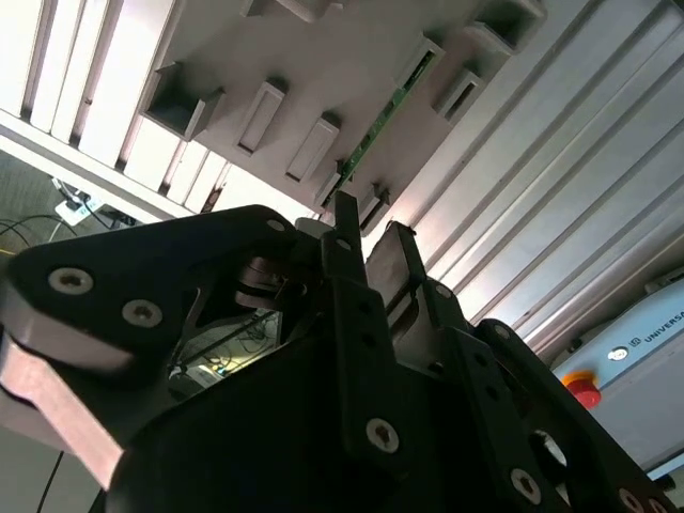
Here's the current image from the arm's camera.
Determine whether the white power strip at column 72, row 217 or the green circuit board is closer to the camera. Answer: the green circuit board
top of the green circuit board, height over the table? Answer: about 2.5 cm
